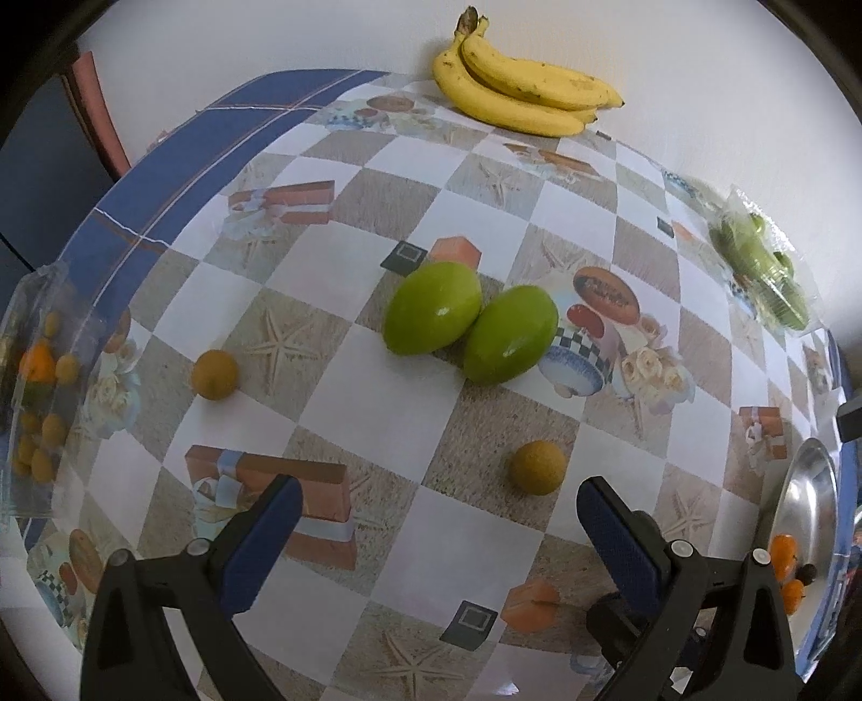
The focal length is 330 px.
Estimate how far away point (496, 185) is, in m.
0.220
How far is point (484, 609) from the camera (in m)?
0.129
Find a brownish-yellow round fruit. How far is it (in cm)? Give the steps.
Location: (539, 466)
Edges: (519, 487), (559, 447)
Size in pixels = √((559 - 519)² + (487 - 447)²) = 57 px
Real size ≈ 2.5 cm
Depth = focal length · real size / size in pixels = 330 · 2.5 / 57 = 14.5 cm
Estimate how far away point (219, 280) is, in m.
0.176
